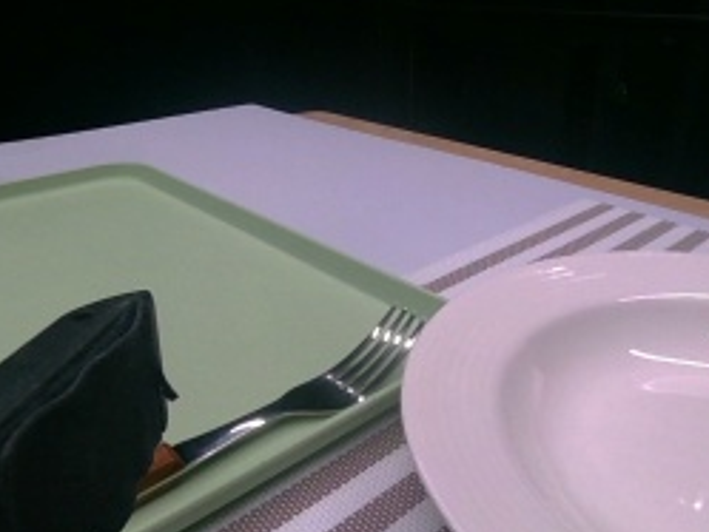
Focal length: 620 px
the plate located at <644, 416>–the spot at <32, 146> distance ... 0.621 meters
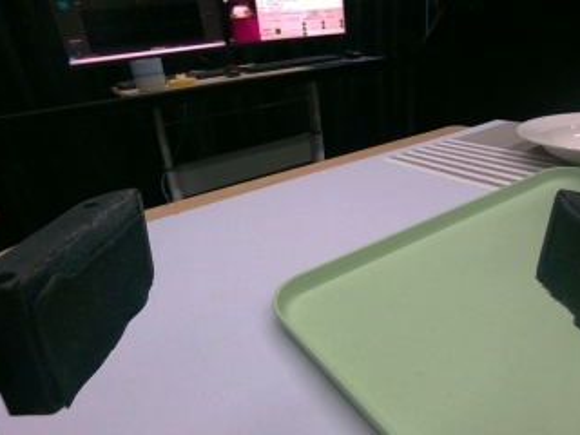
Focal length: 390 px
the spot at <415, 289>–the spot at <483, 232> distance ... 0.107 meters
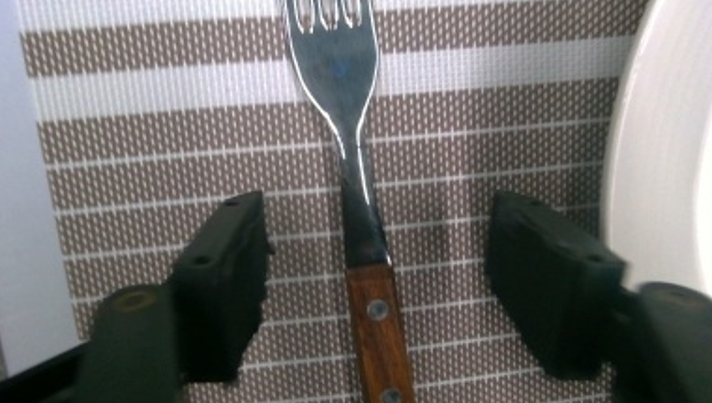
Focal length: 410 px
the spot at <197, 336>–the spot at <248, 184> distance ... 0.053 meters
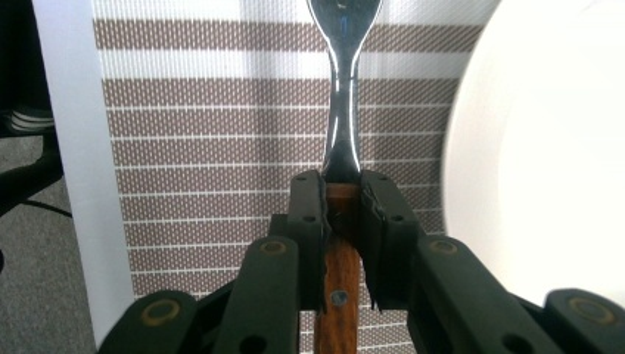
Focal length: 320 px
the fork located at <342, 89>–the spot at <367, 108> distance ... 0.054 meters
